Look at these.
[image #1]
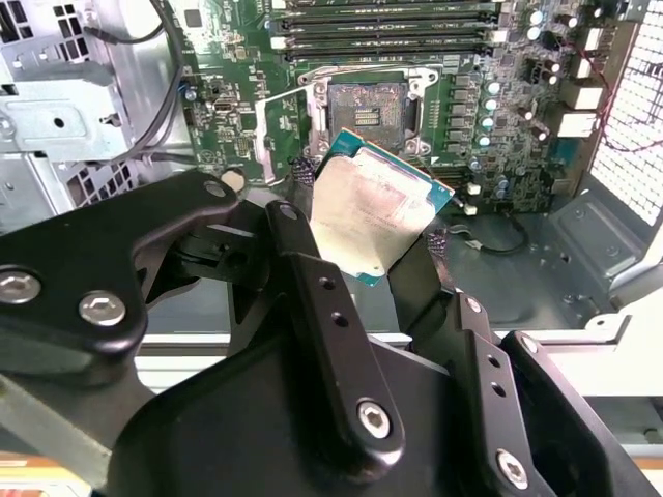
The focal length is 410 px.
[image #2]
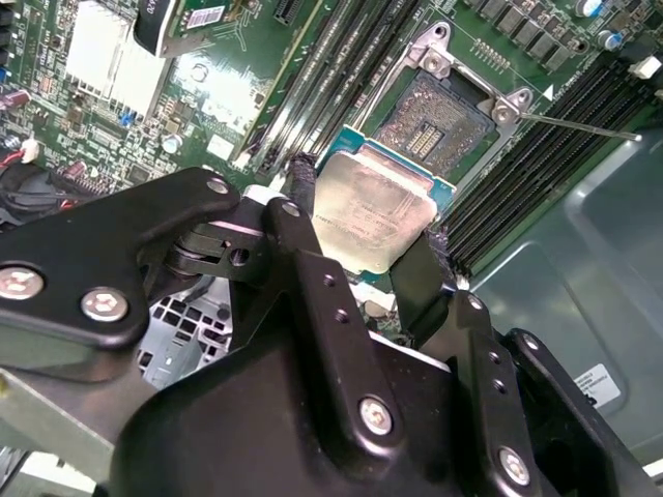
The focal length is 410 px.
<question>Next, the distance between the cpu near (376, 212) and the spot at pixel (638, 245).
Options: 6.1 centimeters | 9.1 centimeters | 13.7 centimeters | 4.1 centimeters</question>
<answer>13.7 centimeters</answer>
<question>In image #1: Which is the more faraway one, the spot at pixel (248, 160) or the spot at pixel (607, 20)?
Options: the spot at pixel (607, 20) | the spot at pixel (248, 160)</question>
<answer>the spot at pixel (248, 160)</answer>
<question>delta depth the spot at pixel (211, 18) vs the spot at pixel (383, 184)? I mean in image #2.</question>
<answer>2.9 centimeters</answer>
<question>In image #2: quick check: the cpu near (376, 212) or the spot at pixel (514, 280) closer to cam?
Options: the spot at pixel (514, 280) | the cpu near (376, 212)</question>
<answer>the cpu near (376, 212)</answer>
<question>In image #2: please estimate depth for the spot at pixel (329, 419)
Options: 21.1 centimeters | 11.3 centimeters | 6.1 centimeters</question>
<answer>6.1 centimeters</answer>
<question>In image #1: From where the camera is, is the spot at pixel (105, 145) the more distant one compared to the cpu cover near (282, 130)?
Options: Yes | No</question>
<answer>No</answer>
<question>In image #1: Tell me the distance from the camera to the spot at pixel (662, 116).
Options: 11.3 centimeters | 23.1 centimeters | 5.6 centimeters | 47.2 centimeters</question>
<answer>23.1 centimeters</answer>
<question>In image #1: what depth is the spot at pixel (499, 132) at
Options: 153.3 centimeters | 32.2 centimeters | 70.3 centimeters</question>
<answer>32.2 centimeters</answer>
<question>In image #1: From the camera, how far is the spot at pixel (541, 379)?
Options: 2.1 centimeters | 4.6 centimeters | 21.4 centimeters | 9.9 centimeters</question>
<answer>9.9 centimeters</answer>
